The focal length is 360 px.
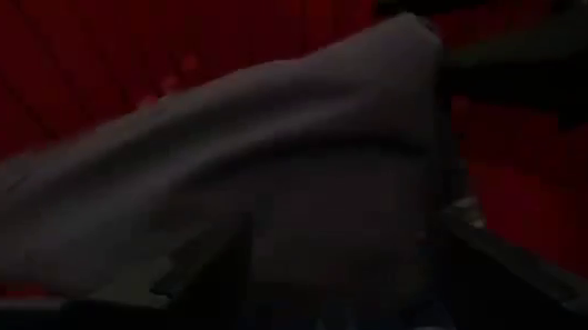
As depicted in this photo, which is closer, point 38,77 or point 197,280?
point 197,280

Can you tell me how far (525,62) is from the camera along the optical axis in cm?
12.6

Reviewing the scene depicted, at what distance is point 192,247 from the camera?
0.08 m

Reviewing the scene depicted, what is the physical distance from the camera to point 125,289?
0.202 ft

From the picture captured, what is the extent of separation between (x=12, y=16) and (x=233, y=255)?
230mm

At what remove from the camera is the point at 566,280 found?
62mm

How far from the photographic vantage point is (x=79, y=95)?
0.27m

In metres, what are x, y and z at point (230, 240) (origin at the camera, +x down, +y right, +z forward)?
(0.017, -0.014, 0.084)

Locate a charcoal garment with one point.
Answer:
(287, 151)

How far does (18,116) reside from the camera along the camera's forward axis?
0.773ft

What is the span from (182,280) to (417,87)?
11.3 cm

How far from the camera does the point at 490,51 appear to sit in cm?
13.0

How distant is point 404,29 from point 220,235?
4.06 inches

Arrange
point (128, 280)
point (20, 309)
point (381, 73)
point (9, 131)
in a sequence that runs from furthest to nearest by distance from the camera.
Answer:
point (9, 131) → point (381, 73) → point (128, 280) → point (20, 309)

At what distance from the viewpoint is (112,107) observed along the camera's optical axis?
28.9cm

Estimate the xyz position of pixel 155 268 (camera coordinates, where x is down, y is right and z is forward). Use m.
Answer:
(0.020, -0.026, 0.069)

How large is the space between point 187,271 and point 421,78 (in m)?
0.11

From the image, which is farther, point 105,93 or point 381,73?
point 105,93
